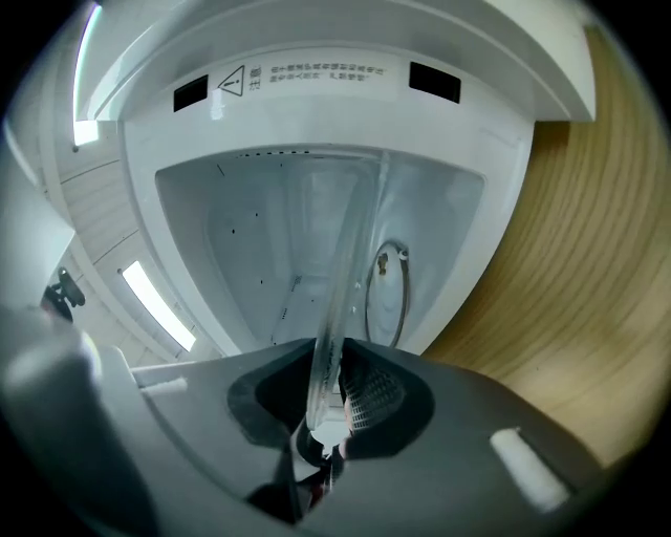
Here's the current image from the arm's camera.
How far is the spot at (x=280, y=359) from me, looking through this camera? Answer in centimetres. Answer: 7.1 cm
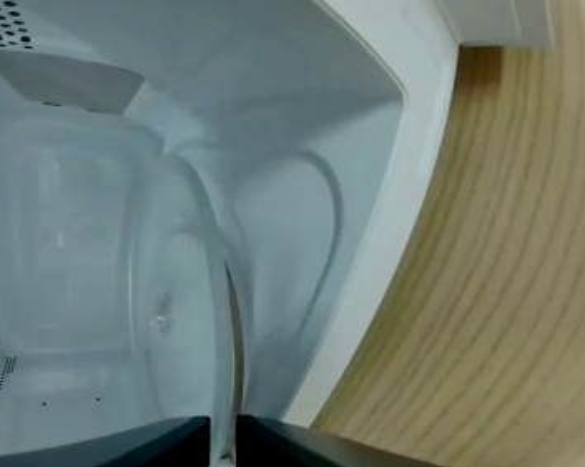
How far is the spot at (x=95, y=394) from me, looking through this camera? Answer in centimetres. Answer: 18.1 cm
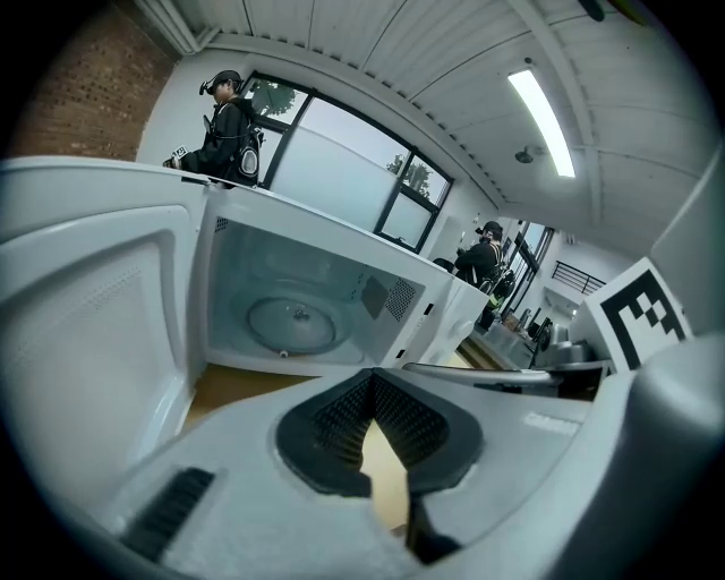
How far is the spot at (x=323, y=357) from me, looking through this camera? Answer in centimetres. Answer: 25.6 cm
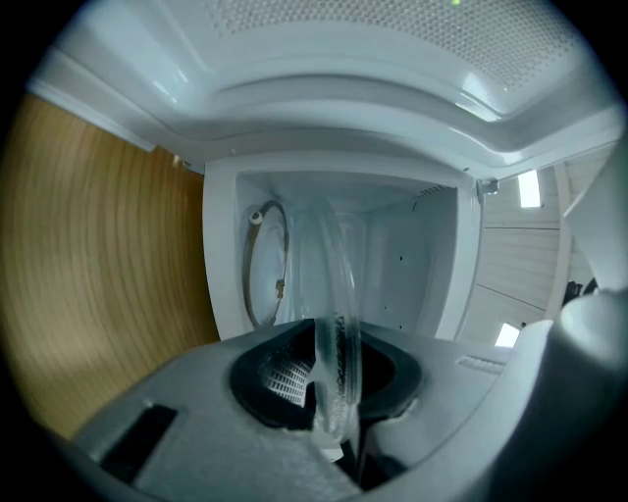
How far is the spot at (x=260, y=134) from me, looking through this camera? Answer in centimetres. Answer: 6.5 cm
